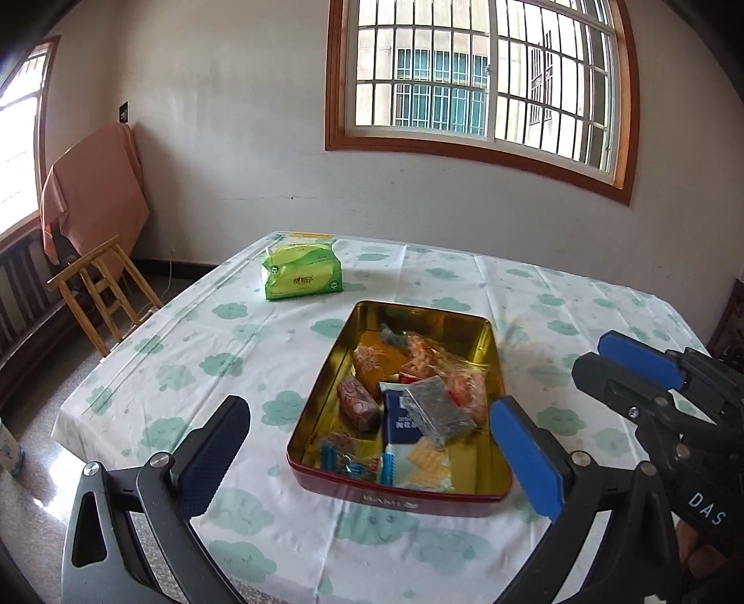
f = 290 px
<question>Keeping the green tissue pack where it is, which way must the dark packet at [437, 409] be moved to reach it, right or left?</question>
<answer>left</answer>
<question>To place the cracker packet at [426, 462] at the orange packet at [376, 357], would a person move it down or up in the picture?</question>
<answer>up</answer>
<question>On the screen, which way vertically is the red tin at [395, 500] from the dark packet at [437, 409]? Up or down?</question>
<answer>down</answer>
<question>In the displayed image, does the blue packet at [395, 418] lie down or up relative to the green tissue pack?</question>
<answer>down</answer>
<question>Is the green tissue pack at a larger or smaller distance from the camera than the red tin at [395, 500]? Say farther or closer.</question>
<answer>farther</answer>
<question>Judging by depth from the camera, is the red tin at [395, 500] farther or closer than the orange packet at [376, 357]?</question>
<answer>closer</answer>
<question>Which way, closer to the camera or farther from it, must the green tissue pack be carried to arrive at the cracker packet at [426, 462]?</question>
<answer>closer</answer>
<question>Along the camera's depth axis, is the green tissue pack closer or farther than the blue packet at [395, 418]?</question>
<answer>farther</answer>
